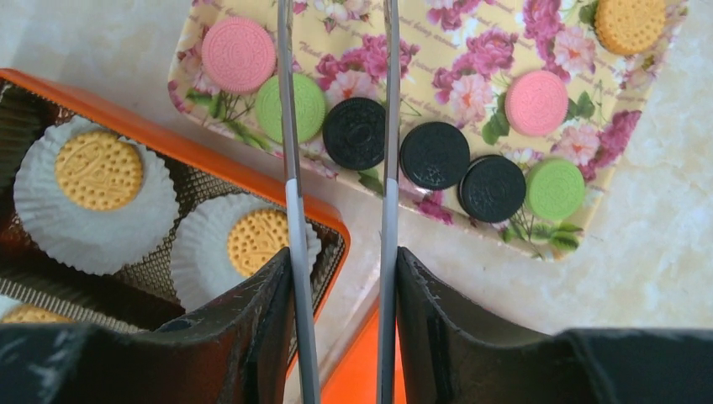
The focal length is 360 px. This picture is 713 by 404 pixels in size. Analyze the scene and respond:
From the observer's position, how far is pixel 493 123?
0.827 feet

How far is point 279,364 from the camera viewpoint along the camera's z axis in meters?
0.10

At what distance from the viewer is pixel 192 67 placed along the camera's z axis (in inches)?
8.76

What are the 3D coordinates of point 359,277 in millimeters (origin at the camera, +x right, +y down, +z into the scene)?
(2, 52, 262)

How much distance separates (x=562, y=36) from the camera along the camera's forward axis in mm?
250

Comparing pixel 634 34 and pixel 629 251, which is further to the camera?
pixel 629 251

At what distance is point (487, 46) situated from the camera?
0.24m

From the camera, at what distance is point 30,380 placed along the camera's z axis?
31mm

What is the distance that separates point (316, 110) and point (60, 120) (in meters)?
0.15

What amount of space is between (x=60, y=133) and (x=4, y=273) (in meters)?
0.08

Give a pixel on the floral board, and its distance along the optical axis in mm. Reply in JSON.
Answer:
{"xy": [471, 50], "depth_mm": 243}

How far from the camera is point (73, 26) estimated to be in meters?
0.22

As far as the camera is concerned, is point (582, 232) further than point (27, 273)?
Yes

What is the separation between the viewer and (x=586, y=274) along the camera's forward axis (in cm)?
28.4

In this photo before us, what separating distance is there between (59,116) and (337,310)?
0.704 feet

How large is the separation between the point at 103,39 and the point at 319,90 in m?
0.14

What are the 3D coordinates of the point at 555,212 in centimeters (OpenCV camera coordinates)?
(14.3, 0.6, 26.0)

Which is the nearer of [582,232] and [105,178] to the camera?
[105,178]
